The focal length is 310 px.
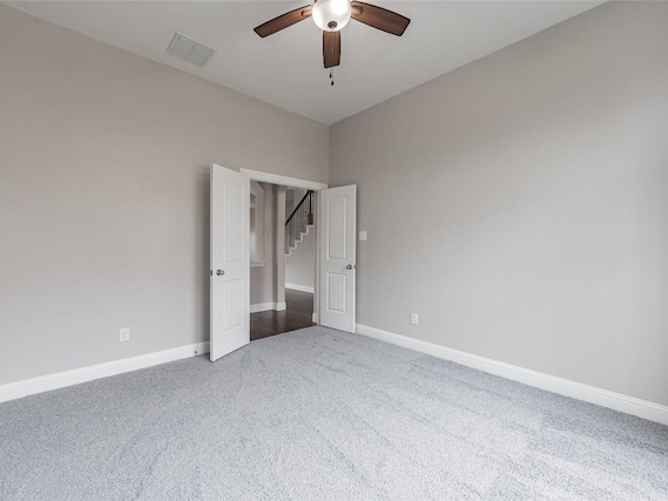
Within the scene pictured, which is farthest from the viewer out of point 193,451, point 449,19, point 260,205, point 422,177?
point 260,205

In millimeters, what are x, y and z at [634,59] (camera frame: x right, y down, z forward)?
(2131, -1360, 2242)

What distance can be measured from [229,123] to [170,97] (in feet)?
2.12

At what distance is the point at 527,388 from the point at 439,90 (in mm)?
3030

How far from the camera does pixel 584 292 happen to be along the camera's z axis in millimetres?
2458

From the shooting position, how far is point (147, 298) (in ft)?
9.65

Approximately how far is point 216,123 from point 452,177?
2664 millimetres

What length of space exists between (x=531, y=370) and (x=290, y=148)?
3.67m

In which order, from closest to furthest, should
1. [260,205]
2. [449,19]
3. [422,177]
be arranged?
[449,19] → [422,177] → [260,205]

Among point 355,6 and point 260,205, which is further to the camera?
point 260,205

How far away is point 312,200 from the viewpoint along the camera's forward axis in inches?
336

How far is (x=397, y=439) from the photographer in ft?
6.29

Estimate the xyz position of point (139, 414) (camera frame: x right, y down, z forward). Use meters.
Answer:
(-1.37, 1.15, 2.11)

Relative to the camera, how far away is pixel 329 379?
2742mm

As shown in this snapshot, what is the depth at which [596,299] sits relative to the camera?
7.88 feet

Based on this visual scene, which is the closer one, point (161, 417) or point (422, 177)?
point (161, 417)

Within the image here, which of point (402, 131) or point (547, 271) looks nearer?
point (547, 271)

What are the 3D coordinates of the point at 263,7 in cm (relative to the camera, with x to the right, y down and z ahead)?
(-54, -186, 233)

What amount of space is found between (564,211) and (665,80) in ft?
3.28

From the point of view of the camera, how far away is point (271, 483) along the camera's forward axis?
1535 mm

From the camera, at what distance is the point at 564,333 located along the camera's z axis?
101 inches

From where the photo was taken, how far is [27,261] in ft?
7.69

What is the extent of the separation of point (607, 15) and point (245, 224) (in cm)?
363
